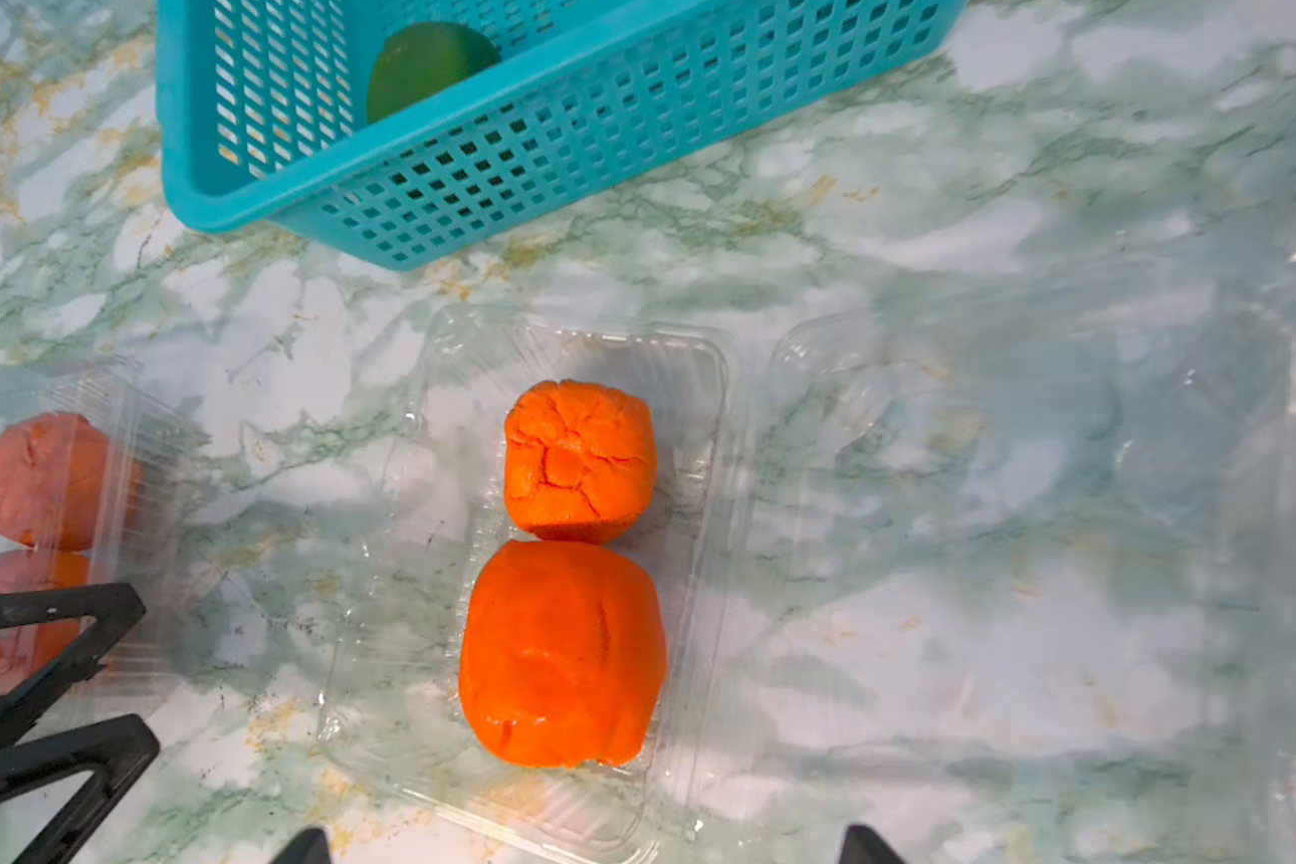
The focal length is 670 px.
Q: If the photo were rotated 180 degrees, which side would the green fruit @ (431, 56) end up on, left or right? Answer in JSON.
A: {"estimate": "right"}
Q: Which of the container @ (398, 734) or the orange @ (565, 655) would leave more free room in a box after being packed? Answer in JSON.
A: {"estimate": "the orange"}
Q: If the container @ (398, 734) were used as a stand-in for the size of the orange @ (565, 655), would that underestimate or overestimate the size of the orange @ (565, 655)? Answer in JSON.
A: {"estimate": "overestimate"}
